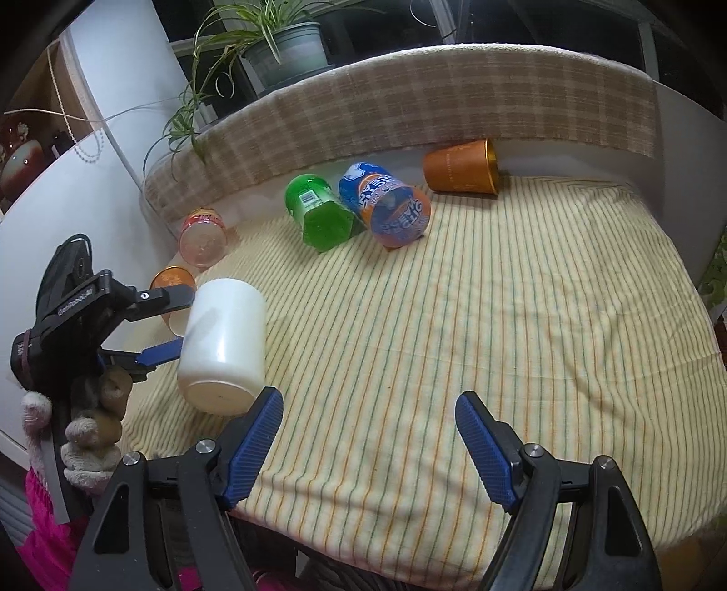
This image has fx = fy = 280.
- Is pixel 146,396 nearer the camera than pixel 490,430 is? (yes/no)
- no
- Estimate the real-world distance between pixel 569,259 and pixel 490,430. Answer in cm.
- About 21.2 cm.
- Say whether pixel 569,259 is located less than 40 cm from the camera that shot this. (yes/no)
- yes
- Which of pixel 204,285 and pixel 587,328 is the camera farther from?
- Pixel 204,285 is the farther one.
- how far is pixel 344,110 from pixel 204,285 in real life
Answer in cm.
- Approximately 27.7 cm.
